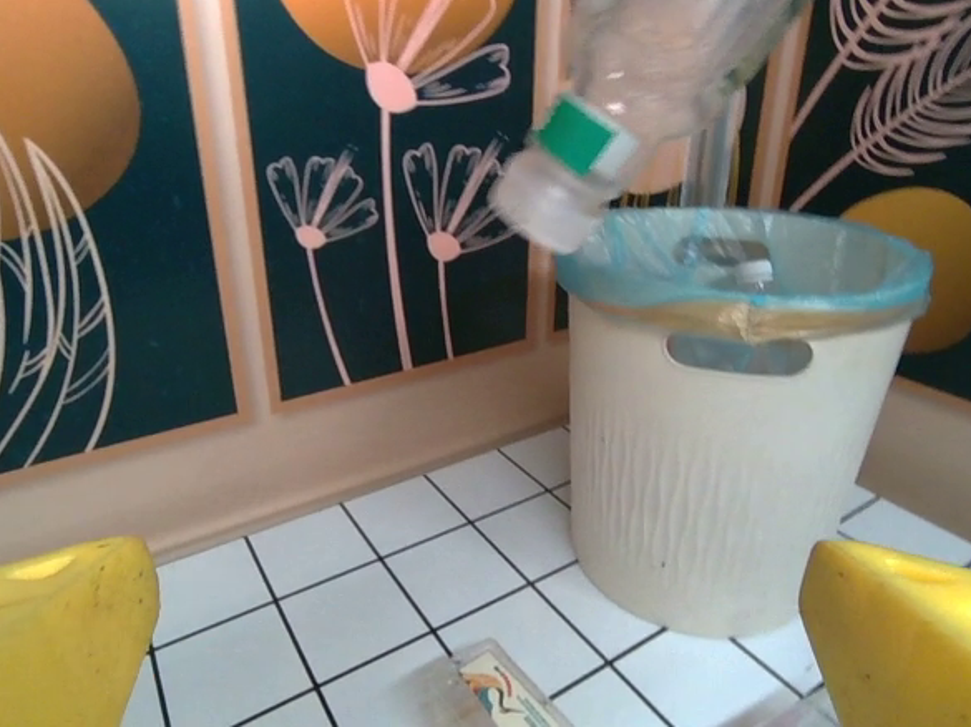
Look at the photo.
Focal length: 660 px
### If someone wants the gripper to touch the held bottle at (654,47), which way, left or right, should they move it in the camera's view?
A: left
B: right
B

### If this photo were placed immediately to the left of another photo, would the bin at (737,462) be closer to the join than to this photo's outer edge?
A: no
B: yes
B

